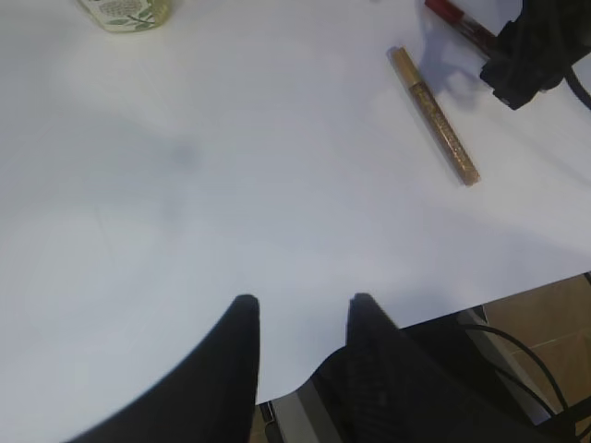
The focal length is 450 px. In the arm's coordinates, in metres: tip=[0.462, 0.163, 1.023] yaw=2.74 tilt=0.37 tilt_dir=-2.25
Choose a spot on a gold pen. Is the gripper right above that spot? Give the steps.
Gold pen: at (421, 94)
Going straight down, the gripper lands at: (267, 241)
Error right in the picture ≈ 0.125 m
Error up in the picture ≈ 0.122 m
Picture right, in the arm's axes = (cos(yaw), sin(yaw)) = (cos(2.74), sin(2.74)) = (-0.920, 0.391)
Picture up, in the arm's axes = (-sin(yaw), cos(yaw)) = (-0.391, -0.920)
Move = error right * picture right + error up * picture up = 0.125 * (-0.920, 0.391) + 0.122 * (-0.391, -0.920) = (-0.163, -0.063) m
Target = tip + move = (0.462, 0.163) + (-0.163, -0.063) = (0.299, 0.100) m
Length of the move = sqrt((-0.163)^2 + (-0.063)^2) = 0.175 m
Lined up (within 0.02 m)? 0.175 >= 0.02, so no
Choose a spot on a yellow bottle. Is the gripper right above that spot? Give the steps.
Yellow bottle: at (117, 16)
Going straight down, the gripper lands at: (267, 241)
Error right in the picture ≈ -0.110 m
Error up in the picture ≈ 0.164 m
Picture right, in the arm's axes = (cos(yaw), sin(yaw)) = (cos(2.74), sin(2.74)) = (-0.920, 0.391)
Picture up, in the arm's axes = (-sin(yaw), cos(yaw)) = (-0.391, -0.920)
Move = error right * picture right + error up * picture up = -0.110 * (-0.920, 0.391) + 0.164 * (-0.391, -0.920) = (0.037, -0.194) m
Target = tip + move = (0.462, 0.163) + (0.037, -0.194) = (0.499, -0.031) m
Length of the move = sqrt(0.037^2 + (-0.194)^2) = 0.197 m
Lined up (within 0.02 m)? 0.197 >= 0.02, so no
